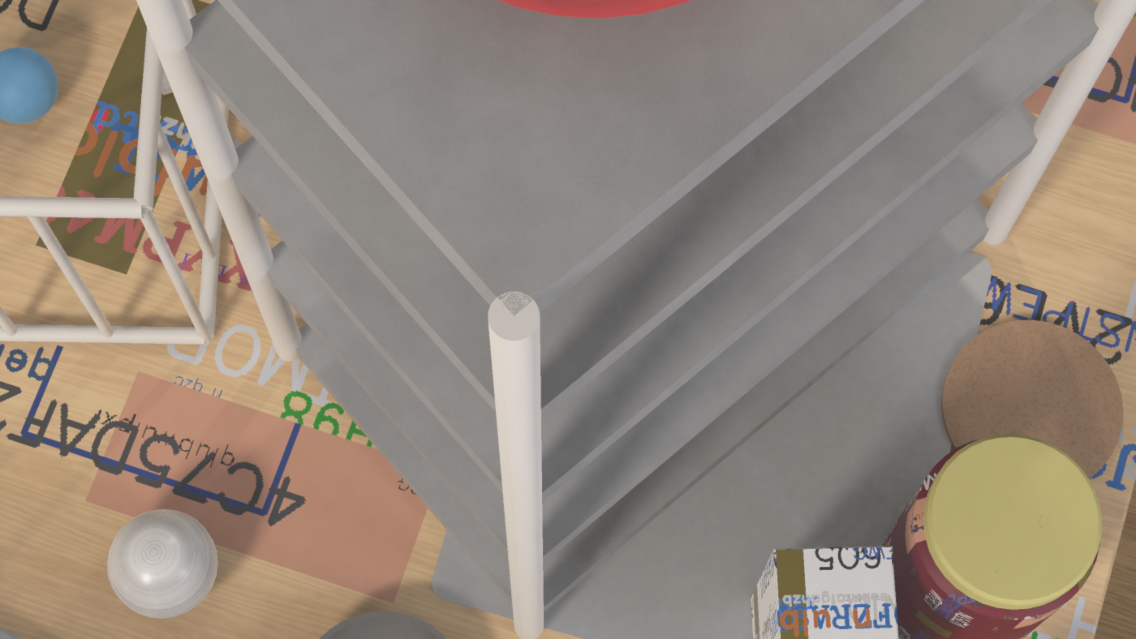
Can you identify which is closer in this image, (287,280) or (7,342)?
(287,280)

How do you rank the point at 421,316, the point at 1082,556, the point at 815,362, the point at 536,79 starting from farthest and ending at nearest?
1. the point at 815,362
2. the point at 1082,556
3. the point at 421,316
4. the point at 536,79

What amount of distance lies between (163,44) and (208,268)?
0.410 meters

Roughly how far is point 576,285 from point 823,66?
153 mm

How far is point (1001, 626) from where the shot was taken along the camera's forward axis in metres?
1.078

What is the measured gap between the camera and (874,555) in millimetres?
1073

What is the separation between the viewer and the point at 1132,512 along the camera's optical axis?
192.5cm

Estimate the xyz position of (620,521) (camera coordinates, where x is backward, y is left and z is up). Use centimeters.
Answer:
(-119.2, -2.8, -10.7)

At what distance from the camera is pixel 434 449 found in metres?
1.069

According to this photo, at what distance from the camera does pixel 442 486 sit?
119.7cm

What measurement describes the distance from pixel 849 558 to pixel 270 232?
0.390 metres

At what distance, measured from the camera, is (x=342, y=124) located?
697 mm

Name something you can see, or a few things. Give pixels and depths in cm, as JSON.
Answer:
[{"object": "jar", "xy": [994, 541], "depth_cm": 105.1}]

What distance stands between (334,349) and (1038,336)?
402 mm

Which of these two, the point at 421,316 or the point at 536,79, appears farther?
the point at 421,316

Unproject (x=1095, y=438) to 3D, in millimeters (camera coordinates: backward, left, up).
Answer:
(-1221, -287, -65)

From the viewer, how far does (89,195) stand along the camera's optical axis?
126.5cm

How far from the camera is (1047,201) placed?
126.8cm
